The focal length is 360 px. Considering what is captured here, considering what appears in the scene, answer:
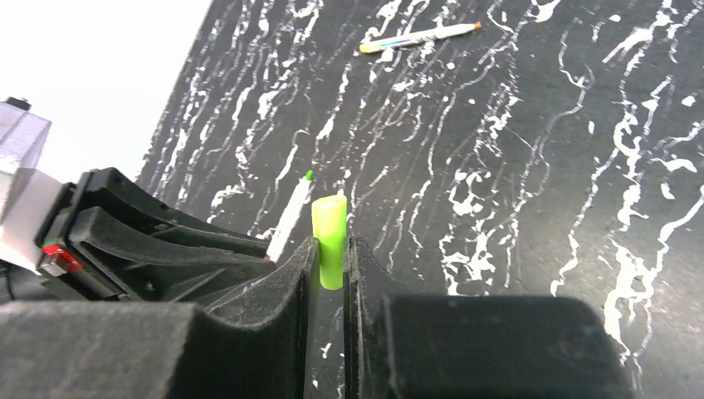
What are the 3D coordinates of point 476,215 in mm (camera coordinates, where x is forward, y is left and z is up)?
(314, -109, -11)

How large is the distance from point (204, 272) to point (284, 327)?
19.1 centimetres

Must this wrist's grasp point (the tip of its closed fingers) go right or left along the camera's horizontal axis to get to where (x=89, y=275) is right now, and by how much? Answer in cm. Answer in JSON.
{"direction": "left", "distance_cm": 13.3}

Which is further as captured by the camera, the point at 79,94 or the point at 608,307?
the point at 79,94

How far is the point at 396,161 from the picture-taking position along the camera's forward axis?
0.368m

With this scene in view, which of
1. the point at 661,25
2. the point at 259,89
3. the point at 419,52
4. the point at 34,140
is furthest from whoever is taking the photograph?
the point at 259,89

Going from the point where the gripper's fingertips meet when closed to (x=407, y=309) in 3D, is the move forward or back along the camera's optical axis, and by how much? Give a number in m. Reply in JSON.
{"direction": "back", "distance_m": 0.115}

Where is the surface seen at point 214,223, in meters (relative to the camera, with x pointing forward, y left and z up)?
(0.497, 0.191, -0.028)

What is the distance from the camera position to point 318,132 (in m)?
0.433

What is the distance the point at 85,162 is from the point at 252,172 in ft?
1.154

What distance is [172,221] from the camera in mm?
232

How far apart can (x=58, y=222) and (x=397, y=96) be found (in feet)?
1.017

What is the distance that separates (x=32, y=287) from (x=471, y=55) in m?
0.384

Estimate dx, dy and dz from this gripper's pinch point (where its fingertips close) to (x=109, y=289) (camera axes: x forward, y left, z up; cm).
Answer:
(5.1, 12.8, -3.1)

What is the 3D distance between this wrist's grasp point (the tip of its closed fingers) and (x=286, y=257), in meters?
0.279

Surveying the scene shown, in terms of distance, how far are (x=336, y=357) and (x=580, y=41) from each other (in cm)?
35.9

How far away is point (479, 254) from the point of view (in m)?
0.305

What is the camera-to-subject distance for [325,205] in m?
0.137

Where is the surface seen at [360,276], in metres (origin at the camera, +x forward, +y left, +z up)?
(0.098, -0.002, -0.020)

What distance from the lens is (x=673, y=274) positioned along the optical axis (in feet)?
0.779

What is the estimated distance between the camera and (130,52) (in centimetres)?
60.4

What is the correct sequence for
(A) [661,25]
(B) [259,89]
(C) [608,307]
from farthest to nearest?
(B) [259,89], (A) [661,25], (C) [608,307]

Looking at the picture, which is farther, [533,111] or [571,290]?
[533,111]

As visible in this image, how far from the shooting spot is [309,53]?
0.475 metres

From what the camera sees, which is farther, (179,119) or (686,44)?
(179,119)

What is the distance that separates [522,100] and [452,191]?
100 millimetres

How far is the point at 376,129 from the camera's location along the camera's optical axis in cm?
39.1
